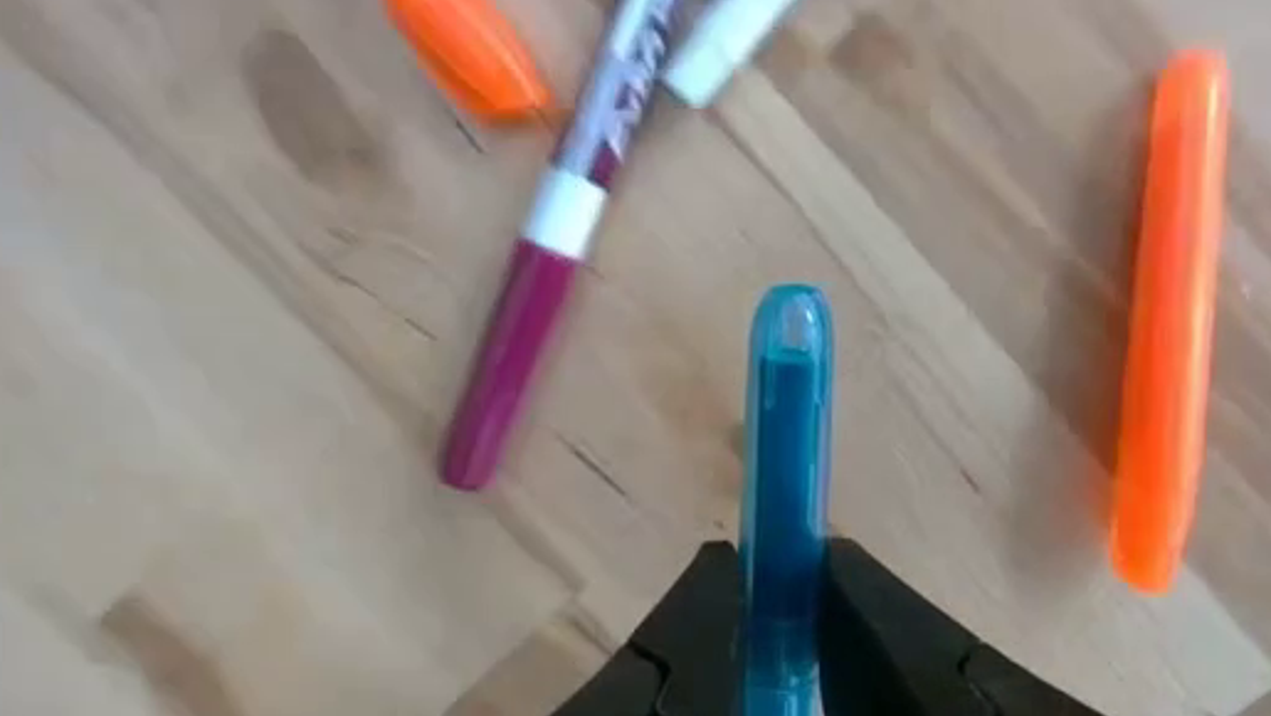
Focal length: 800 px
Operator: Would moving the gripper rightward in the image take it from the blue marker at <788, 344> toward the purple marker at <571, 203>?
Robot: no
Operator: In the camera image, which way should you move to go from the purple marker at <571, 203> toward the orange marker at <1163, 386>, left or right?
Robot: right
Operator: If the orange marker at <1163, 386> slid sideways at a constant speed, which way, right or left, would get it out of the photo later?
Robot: left
